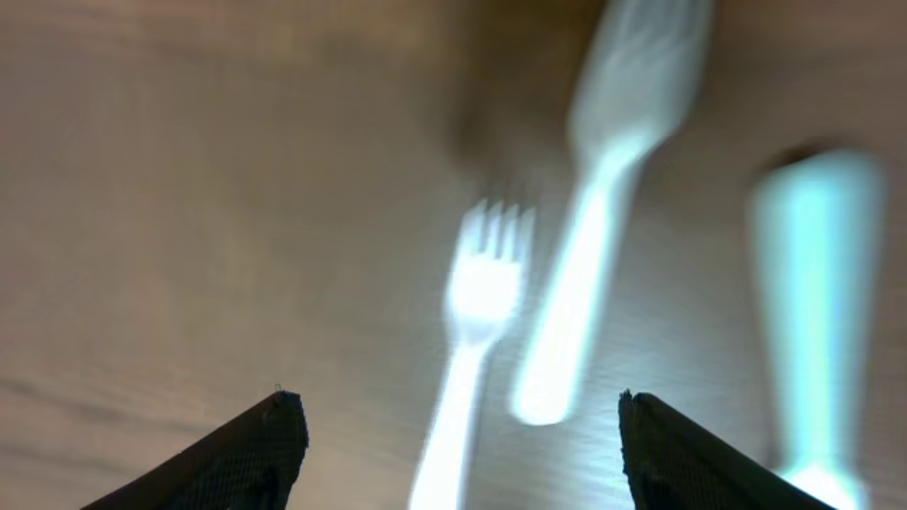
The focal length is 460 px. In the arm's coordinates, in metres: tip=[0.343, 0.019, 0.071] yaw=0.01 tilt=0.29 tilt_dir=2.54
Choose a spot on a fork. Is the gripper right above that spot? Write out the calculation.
Fork: at (486, 281)
Going straight down, the gripper lands at: (505, 286)
Gap right in the picture ≈ -0.007 m
Gap up in the picture ≈ 0.002 m
Picture right, in the arm's axes = (cos(yaw), sin(yaw)) = (cos(0.01), sin(0.01)) = (1.000, 0.010)
Picture up, in the arm's axes = (-sin(yaw), cos(yaw)) = (-0.010, 1.000)
Move = gap right × picture right + gap up × picture up = -0.007 × (1.000, 0.010) + 0.002 × (-0.010, 1.000) = (-0.007, 0.002) m
Target = tip + move = (0.343, 0.019) + (-0.007, 0.002) = (0.336, 0.021) m
Distance to move = √((-0.007)² + 0.002²) = 0.007 m
Lined up (within 0.02 m)? 0.007 < 0.02, so yes
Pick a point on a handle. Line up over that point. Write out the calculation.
Handle: at (440, 482)
Going straight down, the gripper lands at: (505, 286)
Gap right in the picture ≈ -0.026 m
Gap up in the picture ≈ -0.099 m
Picture right, in the arm's axes = (cos(yaw), sin(yaw)) = (cos(0.01), sin(0.01)) = (1.000, 0.010)
Picture up, in the arm's axes = (-sin(yaw), cos(yaw)) = (-0.010, 1.000)
Move = gap right × picture right + gap up × picture up = -0.026 × (1.000, 0.010) + (-0.099) × (-0.010, 1.000) = (-0.025, -0.099) m
Target = tip + move = (0.343, 0.019) + (-0.025, -0.099) = (0.318, -0.080) m
Distance to move = √((-0.025)² + (-0.099)²) = 0.102 m
Already lined up (within 0.02 m)? 0.102 ≥ 0.02, so no
